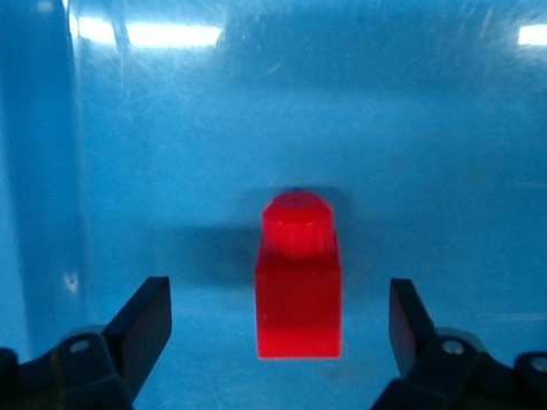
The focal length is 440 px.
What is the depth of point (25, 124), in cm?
15.6
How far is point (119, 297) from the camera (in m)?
0.194
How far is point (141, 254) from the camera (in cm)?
18.9
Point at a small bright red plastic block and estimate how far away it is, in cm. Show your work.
Location: (299, 284)
Opposite edges: (254, 274), (341, 274)
Size in the image = 341 - 254 = 87 px
Physical size: about 3.0 cm
Depth = focal length * physical size / size in the image = 440 * 3.0 / 87 = 15.2 cm
